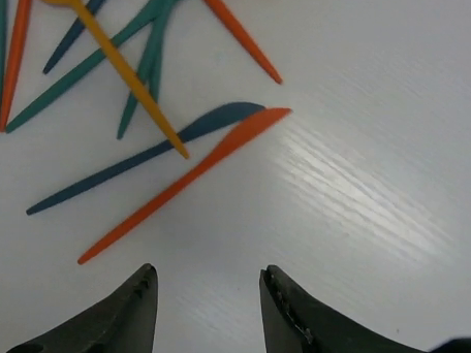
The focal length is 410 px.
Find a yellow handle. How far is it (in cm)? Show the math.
Location: (113, 55)
Edges: (75, 3), (188, 157)
Size in pixels = √((188 − 75)² + (157 − 3)²) = 191 px
True size ≈ 12.7 cm
Distance from the camera = focal length × true size ÷ size in pixels = 410 × 12.7 ÷ 191 = 27.3 cm
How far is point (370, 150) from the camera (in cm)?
27.2
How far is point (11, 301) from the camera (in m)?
0.316
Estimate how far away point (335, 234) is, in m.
0.283
